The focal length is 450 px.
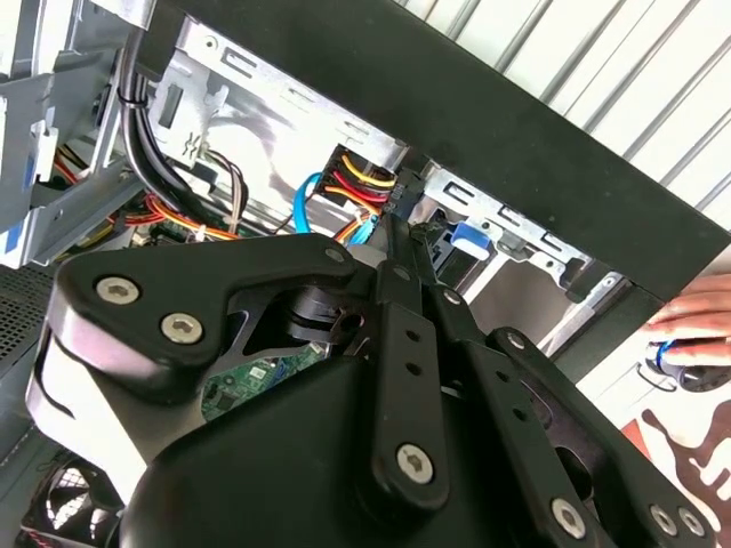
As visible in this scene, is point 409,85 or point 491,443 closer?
point 491,443

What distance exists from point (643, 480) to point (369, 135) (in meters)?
0.128

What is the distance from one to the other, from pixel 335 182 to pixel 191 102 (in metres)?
0.130

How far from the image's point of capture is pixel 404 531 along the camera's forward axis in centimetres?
6.1

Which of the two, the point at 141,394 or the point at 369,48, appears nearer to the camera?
the point at 141,394

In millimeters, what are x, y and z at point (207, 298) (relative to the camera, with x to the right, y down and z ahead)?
(-28, 5, 80)

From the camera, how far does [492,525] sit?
0.225 feet

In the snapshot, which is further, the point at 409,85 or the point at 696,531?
the point at 409,85

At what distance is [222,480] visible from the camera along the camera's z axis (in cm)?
5.7

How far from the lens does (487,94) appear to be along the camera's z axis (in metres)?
0.151

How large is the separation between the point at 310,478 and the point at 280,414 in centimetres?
1.1

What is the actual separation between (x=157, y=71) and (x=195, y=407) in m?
0.128

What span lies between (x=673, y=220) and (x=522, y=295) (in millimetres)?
113

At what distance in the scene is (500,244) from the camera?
0.197 m

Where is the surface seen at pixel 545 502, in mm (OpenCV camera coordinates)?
(27, 34, 66)

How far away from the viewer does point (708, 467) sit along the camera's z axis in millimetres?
481

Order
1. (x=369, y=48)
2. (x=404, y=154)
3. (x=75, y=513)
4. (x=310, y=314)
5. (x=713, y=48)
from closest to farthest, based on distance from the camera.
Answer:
(x=310, y=314) → (x=369, y=48) → (x=404, y=154) → (x=713, y=48) → (x=75, y=513)

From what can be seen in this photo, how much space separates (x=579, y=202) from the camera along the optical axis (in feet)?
0.554

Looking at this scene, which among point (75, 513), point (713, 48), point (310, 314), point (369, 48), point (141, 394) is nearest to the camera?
point (141, 394)

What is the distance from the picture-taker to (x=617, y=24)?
0.952 feet

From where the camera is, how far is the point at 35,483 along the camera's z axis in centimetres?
34.9

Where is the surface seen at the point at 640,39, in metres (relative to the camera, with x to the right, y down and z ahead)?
(0.182, -0.153, 0.294)
